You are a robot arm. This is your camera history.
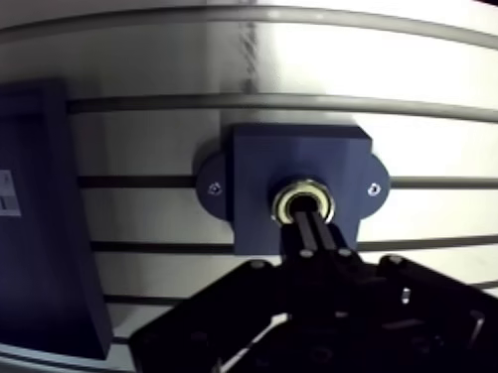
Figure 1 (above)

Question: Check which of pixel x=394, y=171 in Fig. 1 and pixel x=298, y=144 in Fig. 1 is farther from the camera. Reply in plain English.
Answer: Depth comparison of pixel x=394, y=171 in Fig. 1 and pixel x=298, y=144 in Fig. 1: the farther is pixel x=394, y=171 in Fig. 1.

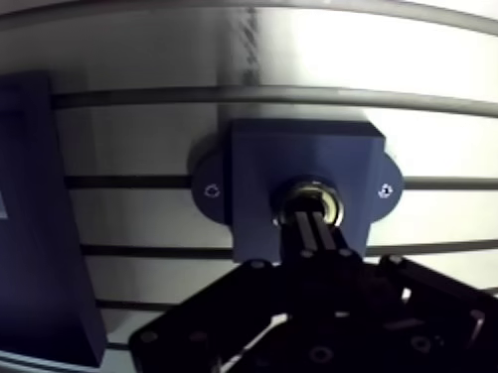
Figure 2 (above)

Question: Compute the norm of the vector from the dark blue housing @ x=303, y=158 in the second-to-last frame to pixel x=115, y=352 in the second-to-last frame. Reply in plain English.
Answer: The real-world distance between the dark blue housing @ x=303, y=158 in the second-to-last frame and pixel x=115, y=352 in the second-to-last frame is approximately 0.241 m.

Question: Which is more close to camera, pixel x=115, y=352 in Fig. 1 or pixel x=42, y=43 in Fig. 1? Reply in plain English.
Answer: Between pixel x=115, y=352 in Fig. 1 and pixel x=42, y=43 in Fig. 1, the lens is nearest to pixel x=42, y=43 in Fig. 1.

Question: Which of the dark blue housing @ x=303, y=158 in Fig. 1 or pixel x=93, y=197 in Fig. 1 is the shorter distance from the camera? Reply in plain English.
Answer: Comparing the dark blue housing @ x=303, y=158 in Fig. 1 with pixel x=93, y=197 in Fig. 1, the nearer to the camera is the dark blue housing @ x=303, y=158 in Fig. 1.

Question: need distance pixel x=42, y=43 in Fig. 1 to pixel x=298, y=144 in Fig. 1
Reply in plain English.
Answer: The actual distance between pixel x=42, y=43 in Fig. 1 and pixel x=298, y=144 in Fig. 1 is close to 0.160 m.

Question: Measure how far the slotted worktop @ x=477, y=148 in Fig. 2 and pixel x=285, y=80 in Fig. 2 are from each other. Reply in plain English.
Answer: The slotted worktop @ x=477, y=148 in Fig. 2 and pixel x=285, y=80 in Fig. 2 sit about 0.128 m from each other.

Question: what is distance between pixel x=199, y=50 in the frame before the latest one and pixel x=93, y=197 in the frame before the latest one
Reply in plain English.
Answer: The straight-line distance between pixel x=199, y=50 in the frame before the latest one and pixel x=93, y=197 in the frame before the latest one is 0.116 m.

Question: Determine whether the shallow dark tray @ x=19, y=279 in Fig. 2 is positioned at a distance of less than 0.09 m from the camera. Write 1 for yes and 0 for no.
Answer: 0

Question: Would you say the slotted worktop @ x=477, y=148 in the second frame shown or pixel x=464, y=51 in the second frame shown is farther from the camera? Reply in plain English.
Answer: Comparing pixel x=464, y=51 in the second frame shown and the slotted worktop @ x=477, y=148 in the second frame shown, the more distant object is the slotted worktop @ x=477, y=148 in the second frame shown.

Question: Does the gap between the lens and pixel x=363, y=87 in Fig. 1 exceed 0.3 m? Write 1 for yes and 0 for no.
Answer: 0

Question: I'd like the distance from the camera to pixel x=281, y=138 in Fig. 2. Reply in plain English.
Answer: The distance from the camera to pixel x=281, y=138 in Fig. 2 comes out to 0.175 m.

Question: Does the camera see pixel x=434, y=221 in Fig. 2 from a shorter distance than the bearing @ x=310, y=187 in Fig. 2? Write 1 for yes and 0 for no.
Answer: 0

